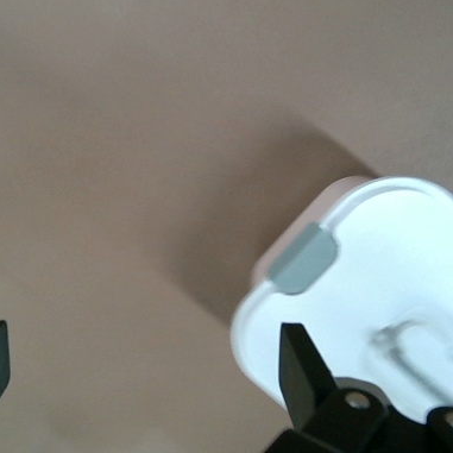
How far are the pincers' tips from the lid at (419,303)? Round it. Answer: approx. 32 cm
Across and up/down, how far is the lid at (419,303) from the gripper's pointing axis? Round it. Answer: 22 cm to the right, then 7 cm down
